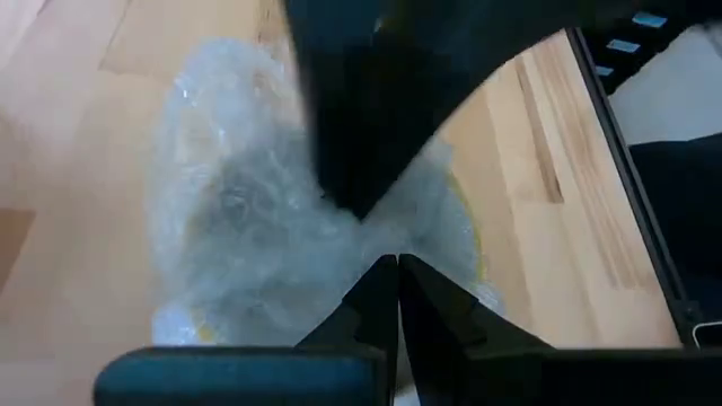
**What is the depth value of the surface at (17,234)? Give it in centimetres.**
17.8 cm.

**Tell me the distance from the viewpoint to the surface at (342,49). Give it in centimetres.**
7.8 cm.

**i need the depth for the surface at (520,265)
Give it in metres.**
0.234 m.

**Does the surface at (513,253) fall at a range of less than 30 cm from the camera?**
Yep.

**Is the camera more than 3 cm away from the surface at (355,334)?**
Yep.

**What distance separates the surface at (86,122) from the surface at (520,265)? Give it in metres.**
0.277 m.

